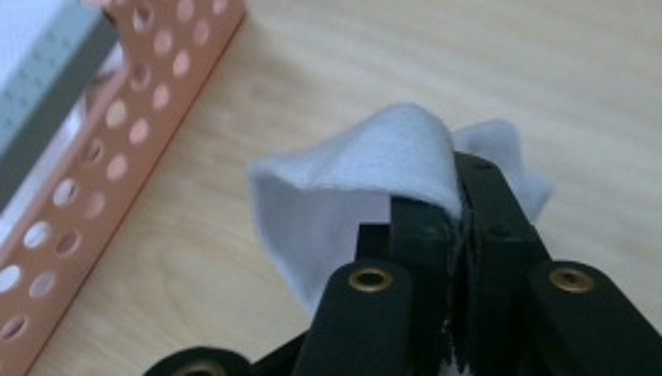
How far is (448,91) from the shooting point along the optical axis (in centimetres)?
20.7

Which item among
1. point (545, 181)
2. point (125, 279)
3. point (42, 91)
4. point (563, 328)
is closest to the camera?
point (563, 328)

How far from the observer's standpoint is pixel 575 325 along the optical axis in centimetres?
6.0

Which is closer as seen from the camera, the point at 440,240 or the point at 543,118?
the point at 440,240

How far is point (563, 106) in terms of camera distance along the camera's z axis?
0.643ft

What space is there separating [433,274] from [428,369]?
0.051ft

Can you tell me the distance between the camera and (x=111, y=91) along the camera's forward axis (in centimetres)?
17.6

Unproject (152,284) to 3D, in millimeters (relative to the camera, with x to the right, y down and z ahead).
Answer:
(-65, 35, 206)

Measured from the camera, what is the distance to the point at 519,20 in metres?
0.210

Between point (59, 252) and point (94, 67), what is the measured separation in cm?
7.3

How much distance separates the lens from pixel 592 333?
0.193 ft

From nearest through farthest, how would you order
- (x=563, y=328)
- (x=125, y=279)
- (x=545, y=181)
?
(x=563, y=328) → (x=545, y=181) → (x=125, y=279)

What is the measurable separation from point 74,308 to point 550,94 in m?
0.197

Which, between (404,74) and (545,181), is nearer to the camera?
(545,181)

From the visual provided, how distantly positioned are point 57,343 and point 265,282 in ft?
0.257

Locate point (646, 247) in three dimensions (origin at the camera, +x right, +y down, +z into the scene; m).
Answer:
(0.110, 0.021, 0.175)

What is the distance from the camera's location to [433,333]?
81 mm

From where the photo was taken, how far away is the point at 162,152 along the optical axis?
0.220 m

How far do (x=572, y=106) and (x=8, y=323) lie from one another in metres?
0.209

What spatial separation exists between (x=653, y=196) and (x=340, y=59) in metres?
0.132

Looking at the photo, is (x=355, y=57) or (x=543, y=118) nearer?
(x=543, y=118)

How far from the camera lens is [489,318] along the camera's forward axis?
0.077 meters

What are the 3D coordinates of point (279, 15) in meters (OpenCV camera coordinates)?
(-0.022, -0.075, 0.232)
